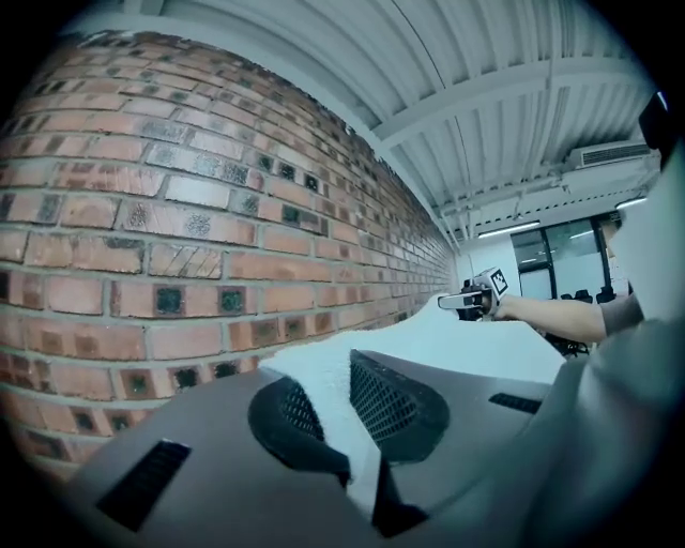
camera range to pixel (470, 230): 2.551 m
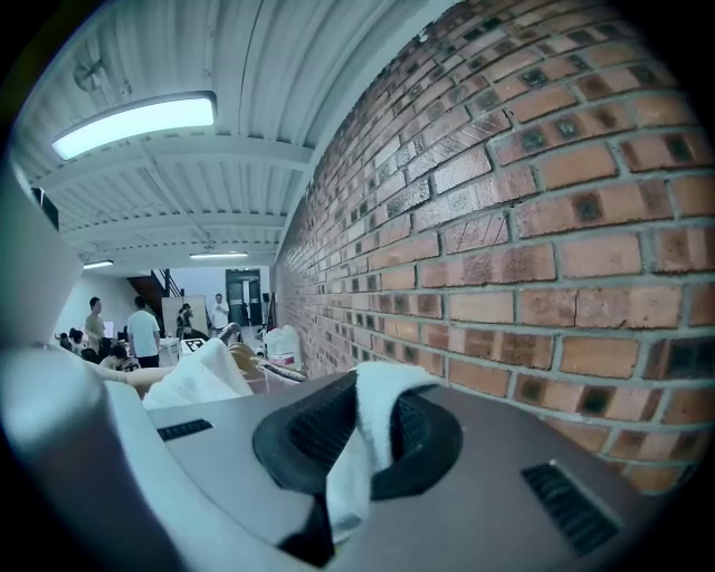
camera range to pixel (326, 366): 0.897 m
